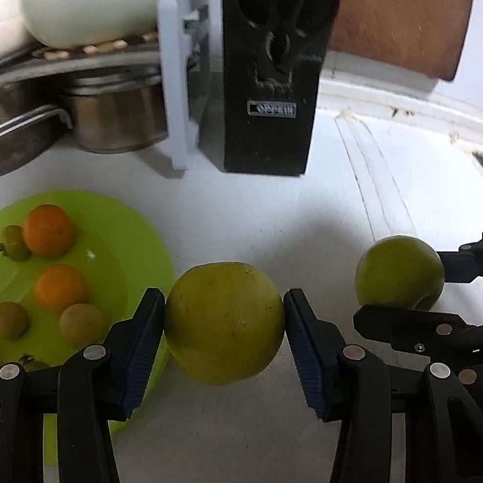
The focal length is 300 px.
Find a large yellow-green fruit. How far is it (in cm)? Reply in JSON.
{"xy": [224, 321], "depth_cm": 10.0}
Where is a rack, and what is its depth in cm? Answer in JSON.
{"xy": [48, 70], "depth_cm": 20.2}
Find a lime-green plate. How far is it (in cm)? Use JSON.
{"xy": [123, 239], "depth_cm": 21.5}
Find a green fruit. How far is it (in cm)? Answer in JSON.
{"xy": [399, 277], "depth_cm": 12.1}
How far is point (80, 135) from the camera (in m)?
0.308
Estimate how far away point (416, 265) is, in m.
0.121
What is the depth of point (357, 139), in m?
0.354
